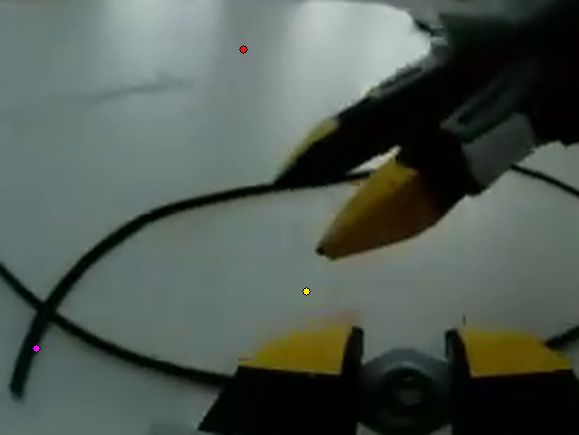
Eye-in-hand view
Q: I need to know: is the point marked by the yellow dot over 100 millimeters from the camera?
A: yes
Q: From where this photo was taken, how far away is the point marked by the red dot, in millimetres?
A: 774 millimeters
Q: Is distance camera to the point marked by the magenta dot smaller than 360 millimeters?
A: yes
